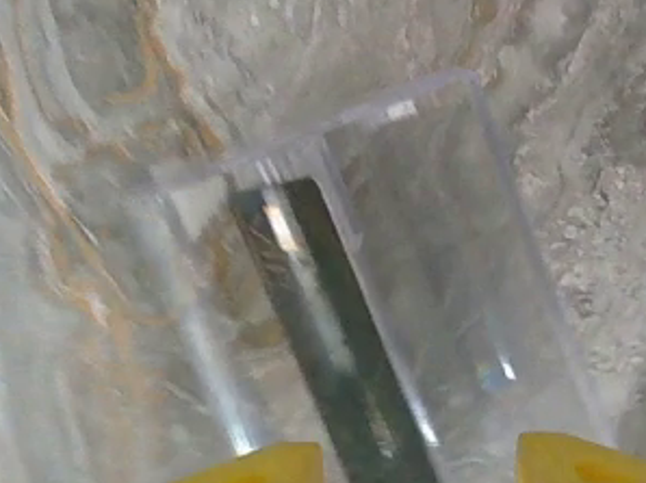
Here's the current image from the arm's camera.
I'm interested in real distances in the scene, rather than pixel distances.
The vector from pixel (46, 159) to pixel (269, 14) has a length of 7 cm.
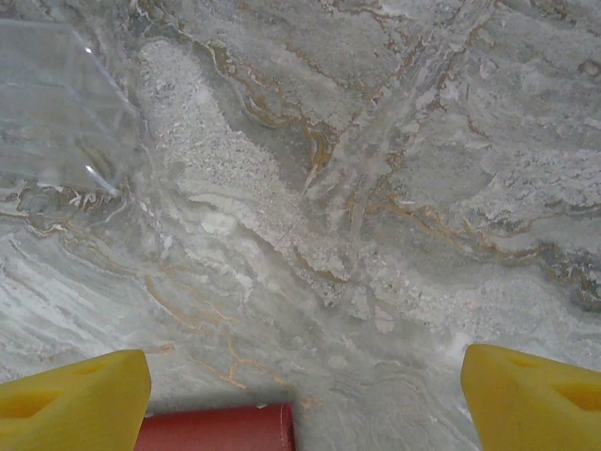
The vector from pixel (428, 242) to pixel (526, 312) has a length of 7 cm.
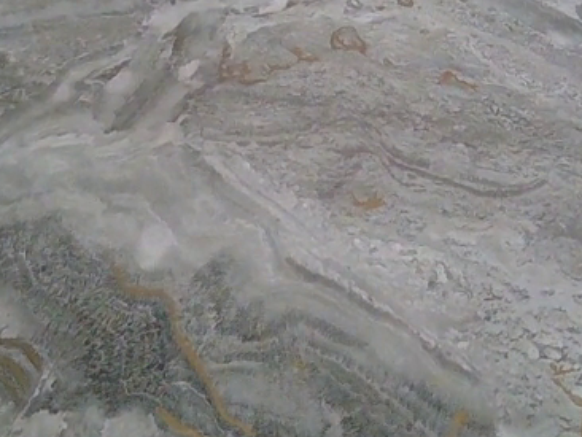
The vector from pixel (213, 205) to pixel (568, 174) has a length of 11 cm.
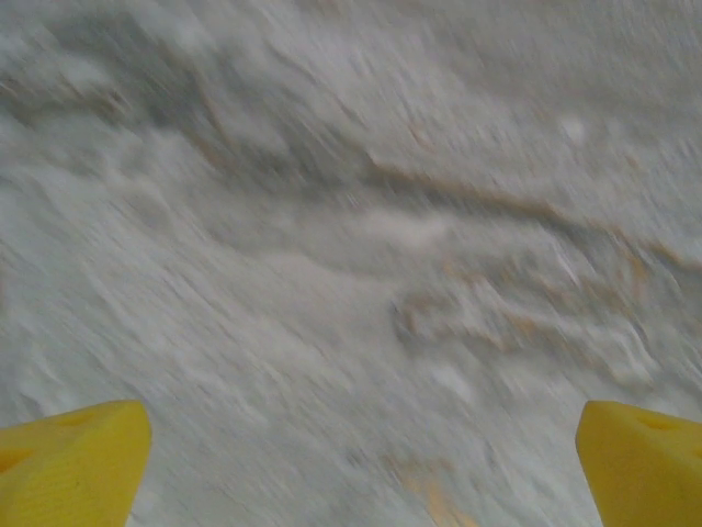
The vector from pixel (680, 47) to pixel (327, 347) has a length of 19 cm.
